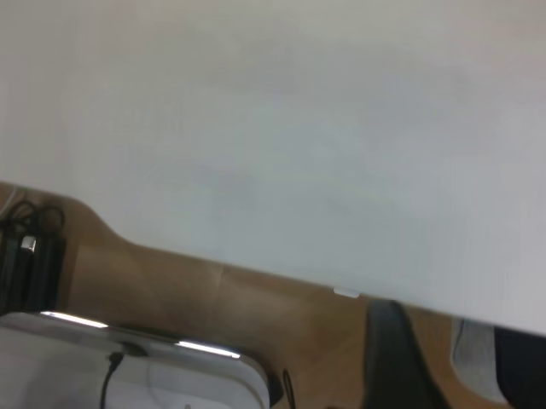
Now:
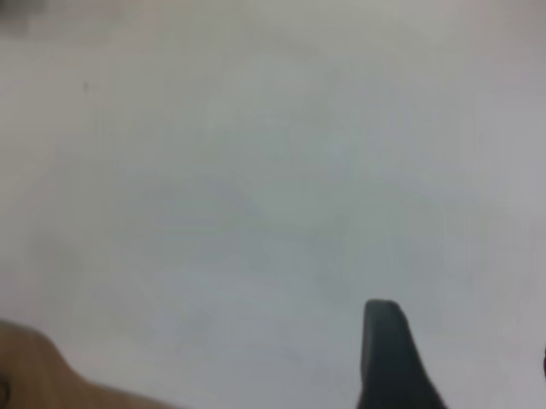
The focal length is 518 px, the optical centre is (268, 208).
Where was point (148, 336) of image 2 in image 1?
[189, 205]
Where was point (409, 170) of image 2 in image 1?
out of view
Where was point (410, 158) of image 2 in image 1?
out of view
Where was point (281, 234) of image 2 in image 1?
[320, 84]
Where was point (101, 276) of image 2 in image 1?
[130, 145]
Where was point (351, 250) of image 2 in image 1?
[400, 96]
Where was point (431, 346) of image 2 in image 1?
[486, 197]
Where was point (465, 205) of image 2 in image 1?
[537, 31]
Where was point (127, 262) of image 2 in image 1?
[155, 128]
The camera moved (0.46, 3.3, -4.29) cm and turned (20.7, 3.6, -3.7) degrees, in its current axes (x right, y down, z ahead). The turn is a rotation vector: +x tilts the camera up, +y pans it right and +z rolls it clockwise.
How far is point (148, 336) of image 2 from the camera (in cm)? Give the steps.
Same point in image 1: (189, 205)
Lens distortion: small
Corrected for the turn = (189, 205) rotated by (-20.7, -3.6, 3.7) degrees = (143, 395)
Parallax in y = 395 − 336 = 59 px
Pixels from centre = 395 − 208 = 187 px
Depth = (focal length × move down − pixels from centre × move ahead) / parallax = (518 × 3.3 − 187 × (-4.29)) / 59 = (1709.4 − (-802.23)) / 59 = 2511.63 / 59 = 42.6 cm
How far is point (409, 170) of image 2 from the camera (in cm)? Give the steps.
Same point in image 1: out of view, so can't triangulate
Estimated depth ≈ 51.9 cm
